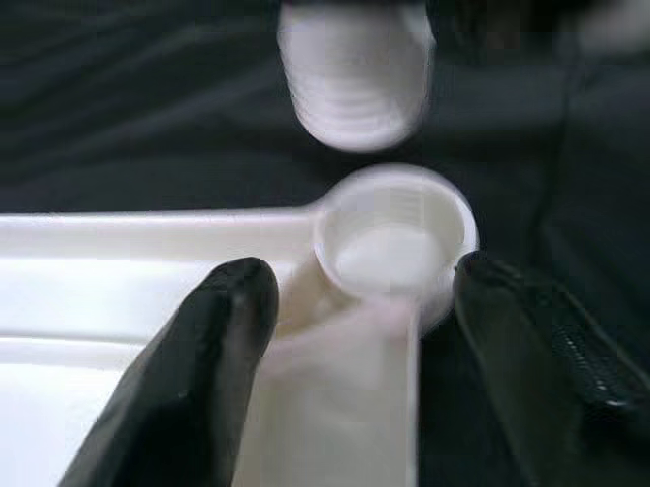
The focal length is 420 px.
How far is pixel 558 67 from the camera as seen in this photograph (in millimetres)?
243

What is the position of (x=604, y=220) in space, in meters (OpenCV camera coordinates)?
(0.127, -0.009, 0.184)

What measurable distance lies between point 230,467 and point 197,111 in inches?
10.41

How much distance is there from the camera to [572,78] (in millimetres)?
237

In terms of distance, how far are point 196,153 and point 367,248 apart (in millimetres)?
140

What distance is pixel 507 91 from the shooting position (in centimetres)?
23.9

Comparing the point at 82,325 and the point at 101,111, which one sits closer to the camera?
the point at 82,325

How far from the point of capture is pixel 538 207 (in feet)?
0.64

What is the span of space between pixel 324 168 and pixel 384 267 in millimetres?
76

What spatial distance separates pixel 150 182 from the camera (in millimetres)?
255

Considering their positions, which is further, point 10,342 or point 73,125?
point 73,125

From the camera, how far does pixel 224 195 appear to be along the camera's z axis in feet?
0.77

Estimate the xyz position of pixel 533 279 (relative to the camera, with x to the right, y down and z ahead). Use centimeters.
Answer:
(4.0, 0.8, 7.8)

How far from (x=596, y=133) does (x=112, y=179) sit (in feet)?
0.95

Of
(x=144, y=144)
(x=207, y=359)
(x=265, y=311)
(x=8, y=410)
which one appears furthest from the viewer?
(x=144, y=144)

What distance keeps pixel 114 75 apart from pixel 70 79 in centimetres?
4.9

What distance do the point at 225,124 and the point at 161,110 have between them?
0.06 meters

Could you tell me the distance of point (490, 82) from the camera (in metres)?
0.24

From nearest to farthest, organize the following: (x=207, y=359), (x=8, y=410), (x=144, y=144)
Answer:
(x=207, y=359), (x=8, y=410), (x=144, y=144)

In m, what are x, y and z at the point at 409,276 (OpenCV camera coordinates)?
(0.035, 0.015, 0.172)

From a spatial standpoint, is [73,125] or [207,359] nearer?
[207,359]

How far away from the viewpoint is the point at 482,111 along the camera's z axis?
0.23 metres

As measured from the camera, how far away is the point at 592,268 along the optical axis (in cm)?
17.3
